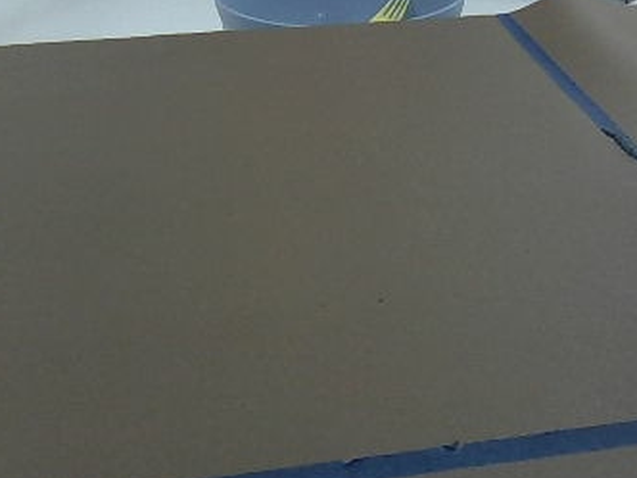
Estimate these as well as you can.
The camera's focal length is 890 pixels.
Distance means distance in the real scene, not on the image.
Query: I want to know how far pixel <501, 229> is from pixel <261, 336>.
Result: ~118mm
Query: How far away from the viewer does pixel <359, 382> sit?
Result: ~298mm
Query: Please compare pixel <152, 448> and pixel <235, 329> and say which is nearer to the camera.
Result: Pixel <152, 448>
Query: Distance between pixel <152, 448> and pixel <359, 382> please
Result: ~69mm
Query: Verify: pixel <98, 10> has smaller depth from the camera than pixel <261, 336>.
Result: Nope
